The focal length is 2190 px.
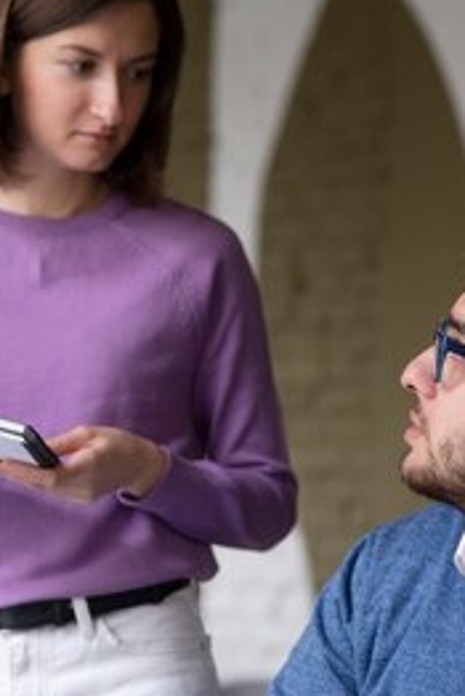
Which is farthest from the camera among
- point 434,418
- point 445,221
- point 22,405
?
point 445,221

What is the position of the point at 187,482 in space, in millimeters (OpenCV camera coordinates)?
(-47, 141, 2300)

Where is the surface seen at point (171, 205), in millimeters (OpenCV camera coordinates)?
(-70, -164, 2531)

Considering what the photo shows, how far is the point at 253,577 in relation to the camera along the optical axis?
18.8 feet

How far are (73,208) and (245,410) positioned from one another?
12.0 inches

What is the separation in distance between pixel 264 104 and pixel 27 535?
3.67 m

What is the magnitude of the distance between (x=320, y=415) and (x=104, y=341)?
333 centimetres

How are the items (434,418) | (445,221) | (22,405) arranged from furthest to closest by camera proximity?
1. (445,221)
2. (22,405)
3. (434,418)

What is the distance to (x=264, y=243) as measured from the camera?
19.2ft

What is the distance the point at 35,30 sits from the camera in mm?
2447

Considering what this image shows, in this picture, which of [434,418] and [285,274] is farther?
[285,274]

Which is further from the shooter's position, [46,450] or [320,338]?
[320,338]

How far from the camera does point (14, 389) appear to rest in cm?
241

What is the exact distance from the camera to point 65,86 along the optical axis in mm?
2427

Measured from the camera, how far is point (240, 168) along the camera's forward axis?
5918 mm

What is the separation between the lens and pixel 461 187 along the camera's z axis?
5443 millimetres

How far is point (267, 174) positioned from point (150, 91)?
11.1ft

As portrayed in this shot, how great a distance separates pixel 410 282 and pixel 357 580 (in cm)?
355

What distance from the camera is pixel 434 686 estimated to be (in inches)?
72.8

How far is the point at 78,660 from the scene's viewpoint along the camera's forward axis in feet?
7.43

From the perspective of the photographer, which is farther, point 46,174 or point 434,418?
point 46,174

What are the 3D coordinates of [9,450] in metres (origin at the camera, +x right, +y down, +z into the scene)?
(-0.22, 0.10, 2.16)

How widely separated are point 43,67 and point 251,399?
43cm
